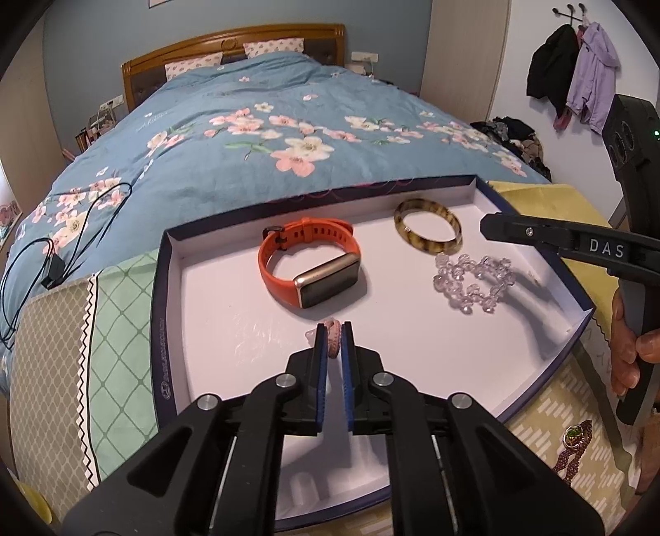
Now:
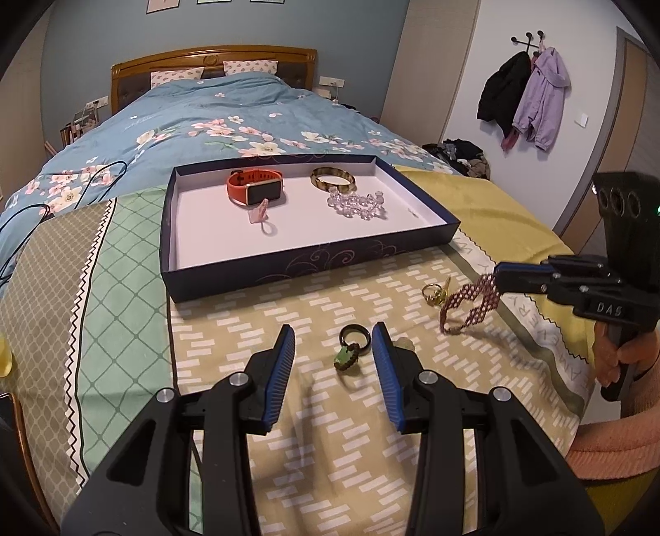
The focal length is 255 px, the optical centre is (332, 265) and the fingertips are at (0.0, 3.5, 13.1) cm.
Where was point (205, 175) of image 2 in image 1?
[219, 235]
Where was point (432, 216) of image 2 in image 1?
[562, 292]
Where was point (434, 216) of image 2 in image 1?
[565, 293]
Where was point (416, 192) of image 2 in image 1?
[543, 249]
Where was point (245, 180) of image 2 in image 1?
[290, 241]
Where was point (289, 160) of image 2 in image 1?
[359, 193]
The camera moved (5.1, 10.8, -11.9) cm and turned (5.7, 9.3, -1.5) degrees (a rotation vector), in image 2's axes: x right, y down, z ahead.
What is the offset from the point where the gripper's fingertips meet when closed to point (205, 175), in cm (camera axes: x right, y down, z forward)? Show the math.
Match in image 1: (219, 235)
Lens distortion: too large to triangulate
Estimated depth ≈ 27.5 cm
Right of the camera ≈ -16.0 cm
Down from the camera ≈ -11.2 cm
Offset = (right, down, depth) − fingertips = (-16.0, -11.2, 27.5) − (0.0, 3.5, 13.1) = (-16.0, -14.7, 14.4) cm
Between the fingers? no
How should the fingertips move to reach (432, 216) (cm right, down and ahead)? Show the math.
Match in image 1: (562, 292)
Lens distortion: too large to triangulate
Estimated depth ≈ 30.6 cm
Right of the camera ≈ 12.8 cm
Down from the camera ≈ -6.3 cm
Offset = (right, down, depth) − fingertips = (12.8, -6.3, 30.6) − (0.0, 3.5, 13.1) = (12.8, -9.8, 17.5) cm
Between the fingers? no
